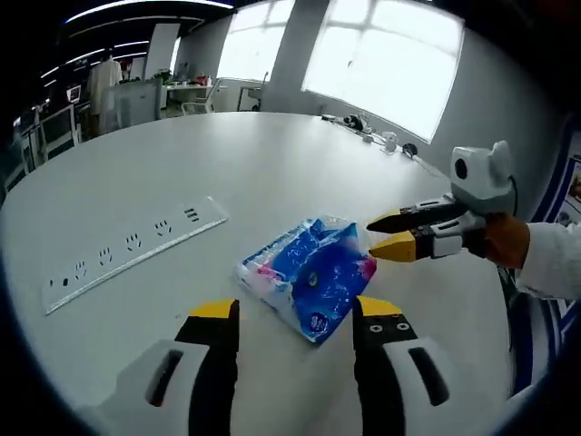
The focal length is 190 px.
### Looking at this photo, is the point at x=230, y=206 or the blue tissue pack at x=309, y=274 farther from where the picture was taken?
The point at x=230, y=206.

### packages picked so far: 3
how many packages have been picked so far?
3 packages have been picked so far.

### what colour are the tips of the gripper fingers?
Yellow

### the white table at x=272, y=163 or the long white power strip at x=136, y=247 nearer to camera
The long white power strip.

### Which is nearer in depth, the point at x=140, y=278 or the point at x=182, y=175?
The point at x=140, y=278.

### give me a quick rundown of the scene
A gripper is over a big pale table with a shiny blue plastic package in front of it and a white power strip to the left. A second gripper reaches in from the right, next to the package. Behind the table there are bright windows and an office-like area.

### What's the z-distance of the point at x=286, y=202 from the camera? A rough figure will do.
29 cm.

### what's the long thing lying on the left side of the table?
A power strip

